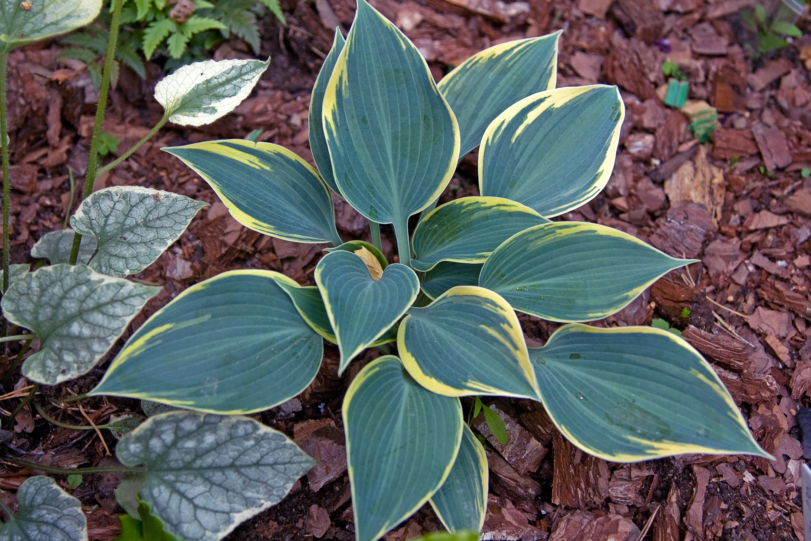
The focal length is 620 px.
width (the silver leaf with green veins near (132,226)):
2.1in.
